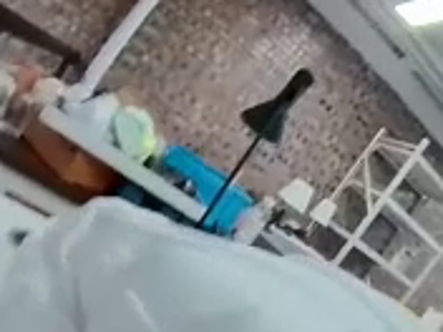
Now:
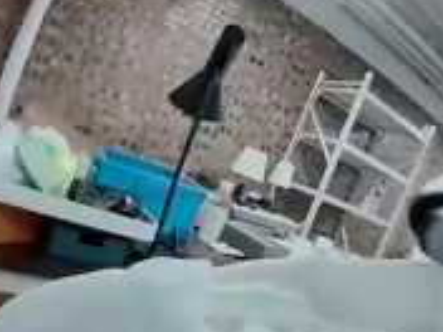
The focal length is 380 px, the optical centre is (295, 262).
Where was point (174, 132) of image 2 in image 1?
[236, 147]
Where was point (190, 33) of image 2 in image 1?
[271, 65]
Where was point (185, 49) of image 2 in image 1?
[264, 77]
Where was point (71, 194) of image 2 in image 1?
[146, 164]
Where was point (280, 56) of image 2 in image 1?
[348, 105]
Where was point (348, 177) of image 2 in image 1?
[385, 231]
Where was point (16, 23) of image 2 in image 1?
[120, 15]
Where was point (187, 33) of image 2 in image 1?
[269, 64]
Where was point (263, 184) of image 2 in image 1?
[303, 216]
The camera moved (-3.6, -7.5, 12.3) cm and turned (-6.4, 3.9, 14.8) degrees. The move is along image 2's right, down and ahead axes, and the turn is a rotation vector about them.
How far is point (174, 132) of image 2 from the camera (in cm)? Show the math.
In image 1: (236, 147)
Lens distortion: too large to triangulate
Depth by eye ~ 269.0 cm
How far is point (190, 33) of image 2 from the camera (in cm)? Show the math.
In image 1: (271, 65)
Lens distortion: too large to triangulate
Depth by eye ~ 247.6 cm
